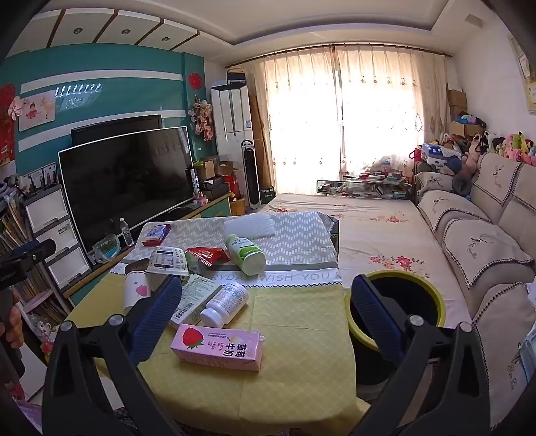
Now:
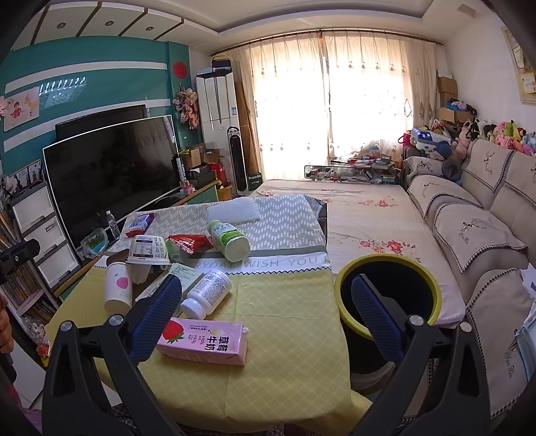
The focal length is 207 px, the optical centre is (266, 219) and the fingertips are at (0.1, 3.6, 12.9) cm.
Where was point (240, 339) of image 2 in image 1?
[257, 346]
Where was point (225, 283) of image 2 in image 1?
[243, 294]
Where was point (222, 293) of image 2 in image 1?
[240, 304]
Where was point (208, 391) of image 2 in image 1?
[223, 394]
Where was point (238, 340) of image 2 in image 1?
[255, 347]
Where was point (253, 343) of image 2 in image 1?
[268, 350]
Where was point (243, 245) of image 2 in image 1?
[260, 260]
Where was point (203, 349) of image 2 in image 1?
[222, 355]
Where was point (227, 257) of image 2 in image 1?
[244, 270]
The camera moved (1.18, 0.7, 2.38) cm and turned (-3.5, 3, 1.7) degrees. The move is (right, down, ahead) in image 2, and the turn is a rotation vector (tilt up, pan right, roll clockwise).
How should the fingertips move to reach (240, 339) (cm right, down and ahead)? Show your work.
Same point in image 1: (257, 346)
Lens distortion: too large to triangulate
Estimated depth: about 21.3 cm
Right of the camera: about -3.0 cm
Down from the camera: about 14.1 cm
Offset = (right, down, depth) - fingertips = (-3.0, 14.1, 21.3) - (0.1, 3.6, 12.9) = (-3.1, 10.5, 8.4) cm
Between the fingers? no
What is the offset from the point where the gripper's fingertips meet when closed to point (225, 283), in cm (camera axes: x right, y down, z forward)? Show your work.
Same point in image 1: (243, 294)
Lens distortion: small
Corrected for the turn = (243, 294) rotated by (3.5, -3, -1.7) degrees = (235, 281)
Shift in x = 235 - 225 = 10 px
Pixels from centre = 235 - 266 = -31 px
Depth = (focal length * move right - pixels from centre * move ahead) / shift = (207 * 1.18 - (-31) * 2.38) / 10 = (244.26 - (-73.78)) / 10 = 318.04 / 10 = 31.8 cm
Right of the camera: about -6.6 cm
Down from the camera: about 10.3 cm
Offset = (right, down, depth) - fingertips = (-6.6, 10.3, 31.8) - (0.1, 3.6, 12.9) = (-6.7, 6.7, 18.9) cm
Between the fingers? no
